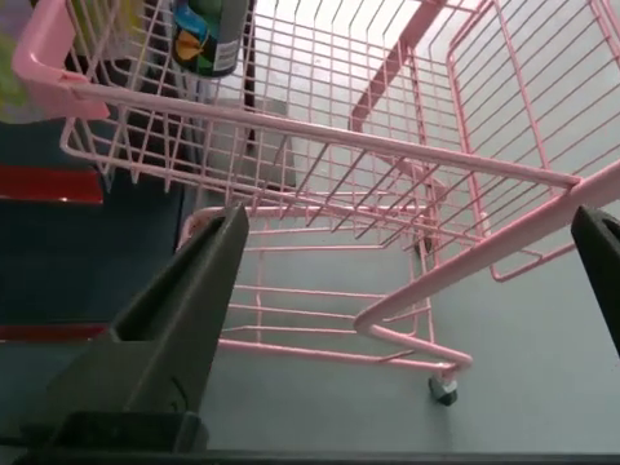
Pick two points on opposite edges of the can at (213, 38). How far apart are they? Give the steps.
Physical size ≈ 6.2 cm
Edge pixels: (173, 38), (240, 38)
Size in pixels = 240 − 173 = 67 px
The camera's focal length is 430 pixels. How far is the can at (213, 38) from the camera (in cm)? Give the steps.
Distance from the camera = focal length × physical size / size in pixels = 430 × 6.2 / 67 = 39.8 cm
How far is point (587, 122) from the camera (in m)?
1.60
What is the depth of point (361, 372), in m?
0.92
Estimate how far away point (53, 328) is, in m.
0.75
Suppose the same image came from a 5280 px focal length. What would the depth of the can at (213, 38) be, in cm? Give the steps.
Distance from the camera = focal length × physical size / size in pixels = 5280 × 6.2 / 67 = 488.6 cm
